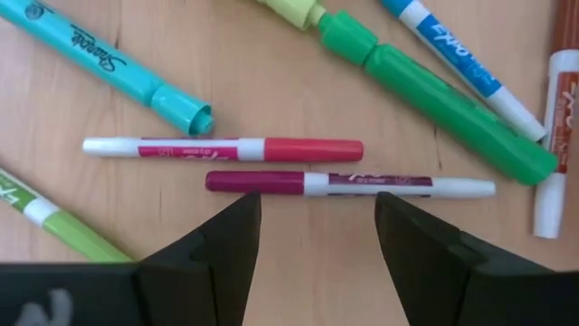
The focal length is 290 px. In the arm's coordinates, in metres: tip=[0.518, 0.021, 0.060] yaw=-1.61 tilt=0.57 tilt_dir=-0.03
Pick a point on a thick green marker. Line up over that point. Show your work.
Thick green marker: at (435, 100)
Where the gripper would land: (309, 216)
Offset right in the image ≈ 0.062 m
Offset up in the image ≈ 0.055 m
Image right, in the arm's axes = (cos(yaw), sin(yaw)) = (cos(-1.61), sin(-1.61)) = (-0.039, -0.999)
Image up, in the arm's axes = (-sin(yaw), cos(yaw)) = (0.999, -0.039)
Move = offset right × image right + offset up × image up = 0.062 × (-0.039, -0.999) + 0.055 × (0.999, -0.039) = (0.053, -0.064) m
Target = tip + move = (0.518, 0.021) + (0.053, -0.064) = (0.571, -0.043) m
Distance to move = √(0.053² + (-0.064)²) = 0.083 m
Lined up before the move (within 0.02 m)? 0.083 ≥ 0.02, so no
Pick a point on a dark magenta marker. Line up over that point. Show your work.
Dark magenta marker: at (348, 185)
Where the gripper would land: (309, 216)
Offset right in the image ≈ 0.019 m
Offset up in the image ≈ 0.016 m
Image right, in the arm's axes = (cos(yaw), sin(yaw)) = (cos(-1.61), sin(-1.61)) = (-0.039, -0.999)
Image up, in the arm's axes = (-sin(yaw), cos(yaw)) = (0.999, -0.039)
Move = offset right × image right + offset up × image up = 0.019 × (-0.039, -0.999) + 0.016 × (0.999, -0.039) = (0.015, -0.020) m
Target = tip + move = (0.518, 0.021) + (0.015, -0.020) = (0.533, 0.001) m
Distance to move = √(0.015² + (-0.020)²) = 0.025 m
Lined up before the move (within 0.02 m)? 0.025 ≥ 0.02, so no
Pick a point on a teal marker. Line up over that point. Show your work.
Teal marker: at (118, 65)
Where the gripper would land: (309, 216)
Offset right in the image ≈ -0.091 m
Offset up in the image ≈ 0.069 m
Image right, in the arm's axes = (cos(yaw), sin(yaw)) = (cos(-1.61), sin(-1.61)) = (-0.039, -0.999)
Image up, in the arm's axes = (-sin(yaw), cos(yaw)) = (0.999, -0.039)
Move = offset right × image right + offset up × image up = -0.091 × (-0.039, -0.999) + 0.069 × (0.999, -0.039) = (0.072, 0.088) m
Target = tip + move = (0.518, 0.021) + (0.072, 0.088) = (0.590, 0.109) m
Distance to move = √(0.072² + 0.088²) = 0.114 m
Lined up before the move (within 0.02 m)? 0.114 ≥ 0.02, so no
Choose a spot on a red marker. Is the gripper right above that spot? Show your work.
Red marker: at (222, 148)
Where the gripper would land: (309, 216)
Offset right in the image ≈ -0.043 m
Offset up in the image ≈ 0.033 m
Image right, in the arm's axes = (cos(yaw), sin(yaw)) = (cos(-1.61), sin(-1.61)) = (-0.039, -0.999)
Image up, in the arm's axes = (-sin(yaw), cos(yaw)) = (0.999, -0.039)
Move = offset right × image right + offset up × image up = -0.043 × (-0.039, -0.999) + 0.033 × (0.999, -0.039) = (0.035, 0.042) m
Target = tip + move = (0.518, 0.021) + (0.035, 0.042) = (0.553, 0.063) m
Distance to move = √(0.035² + 0.042²) = 0.055 m
Lined up (within 0.02 m)? 0.055 ≥ 0.02, so no
